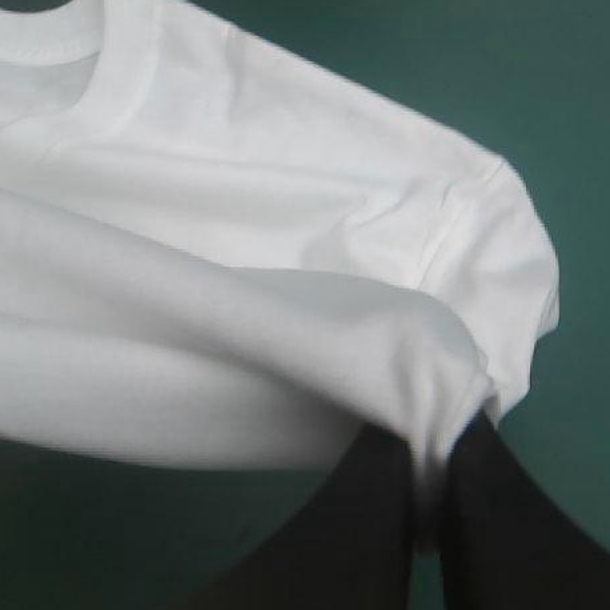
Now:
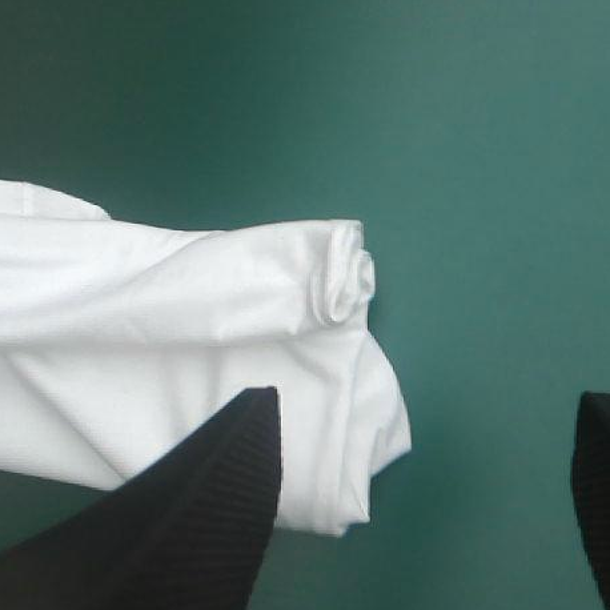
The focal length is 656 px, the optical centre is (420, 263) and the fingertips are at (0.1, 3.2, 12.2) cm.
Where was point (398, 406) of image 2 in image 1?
[556, 288]
